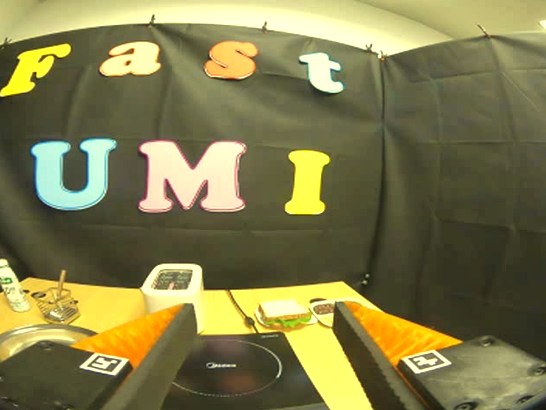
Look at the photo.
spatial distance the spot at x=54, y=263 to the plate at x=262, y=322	86 cm
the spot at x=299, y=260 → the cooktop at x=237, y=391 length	72 cm
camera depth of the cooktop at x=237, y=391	29 cm
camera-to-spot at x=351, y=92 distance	98 cm
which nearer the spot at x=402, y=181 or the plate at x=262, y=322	The plate at x=262, y=322
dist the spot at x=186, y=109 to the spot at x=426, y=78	96 cm
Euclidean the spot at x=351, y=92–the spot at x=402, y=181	47 cm
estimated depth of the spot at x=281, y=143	92 cm
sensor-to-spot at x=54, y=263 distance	74 cm
